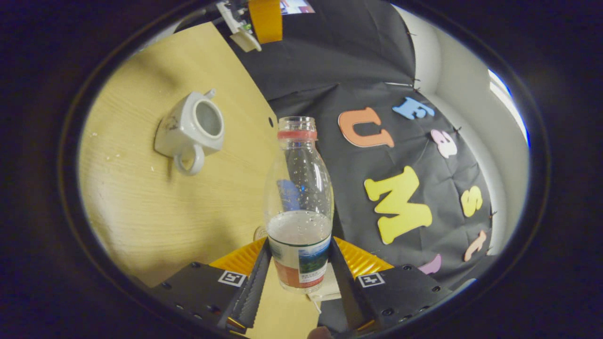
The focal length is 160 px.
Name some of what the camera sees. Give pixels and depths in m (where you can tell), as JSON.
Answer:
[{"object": "white ceramic teapot", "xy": [191, 129], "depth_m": 0.069}, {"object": "clear plastic water bottle", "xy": [299, 202]}]

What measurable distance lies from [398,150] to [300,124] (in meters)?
0.834

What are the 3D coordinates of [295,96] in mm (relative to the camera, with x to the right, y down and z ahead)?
(-57, -631, 948)

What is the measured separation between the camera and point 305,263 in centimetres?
10.1

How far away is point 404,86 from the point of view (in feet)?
3.292

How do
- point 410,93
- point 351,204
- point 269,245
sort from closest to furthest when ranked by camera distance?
1. point 269,245
2. point 351,204
3. point 410,93

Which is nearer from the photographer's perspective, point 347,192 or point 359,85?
point 347,192

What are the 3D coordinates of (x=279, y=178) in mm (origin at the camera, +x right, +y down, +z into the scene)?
(-16, 4, 99)

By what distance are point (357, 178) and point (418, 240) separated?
496 mm

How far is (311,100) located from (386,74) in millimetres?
822

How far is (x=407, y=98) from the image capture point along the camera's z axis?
919mm

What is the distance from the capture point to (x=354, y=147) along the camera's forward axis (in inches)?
29.62

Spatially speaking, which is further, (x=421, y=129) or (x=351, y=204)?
(x=421, y=129)

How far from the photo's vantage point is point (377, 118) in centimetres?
82.3

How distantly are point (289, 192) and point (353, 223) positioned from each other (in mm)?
608

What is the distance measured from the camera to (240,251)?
0.097m

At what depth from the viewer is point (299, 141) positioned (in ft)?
0.331

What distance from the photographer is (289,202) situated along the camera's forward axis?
9.5 cm
